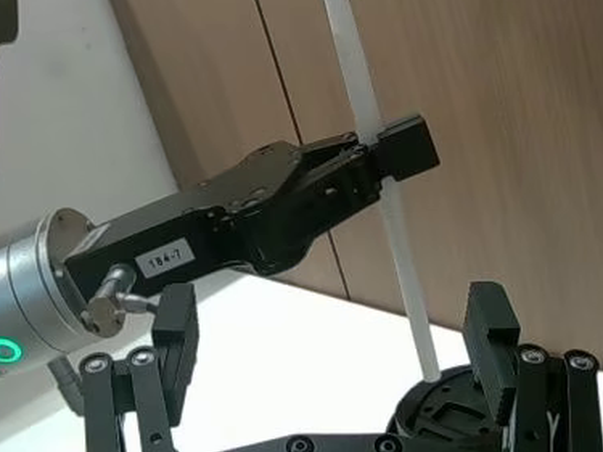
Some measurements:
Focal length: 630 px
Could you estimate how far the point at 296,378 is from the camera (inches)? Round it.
24 inches
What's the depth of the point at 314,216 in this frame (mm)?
219 millimeters
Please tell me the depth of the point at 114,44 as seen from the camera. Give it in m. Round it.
0.91 meters
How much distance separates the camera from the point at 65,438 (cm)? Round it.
65 centimeters
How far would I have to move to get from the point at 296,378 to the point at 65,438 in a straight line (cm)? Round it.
25 centimeters
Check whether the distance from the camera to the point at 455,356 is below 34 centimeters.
no
